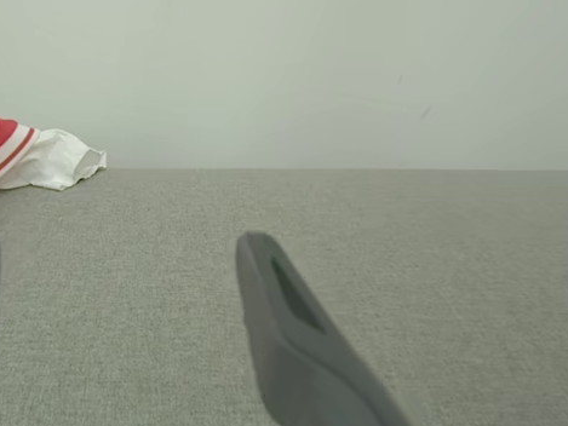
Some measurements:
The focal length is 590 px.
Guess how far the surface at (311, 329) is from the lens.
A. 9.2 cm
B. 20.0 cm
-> A. 9.2 cm
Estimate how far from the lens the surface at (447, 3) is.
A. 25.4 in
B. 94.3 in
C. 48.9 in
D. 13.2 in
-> A. 25.4 in
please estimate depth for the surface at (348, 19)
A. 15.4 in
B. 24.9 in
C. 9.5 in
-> B. 24.9 in
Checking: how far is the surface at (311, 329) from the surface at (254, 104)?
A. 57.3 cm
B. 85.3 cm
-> A. 57.3 cm
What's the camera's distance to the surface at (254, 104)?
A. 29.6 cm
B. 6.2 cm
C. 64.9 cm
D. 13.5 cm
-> C. 64.9 cm
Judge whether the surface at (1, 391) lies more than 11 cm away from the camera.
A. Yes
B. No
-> A. Yes
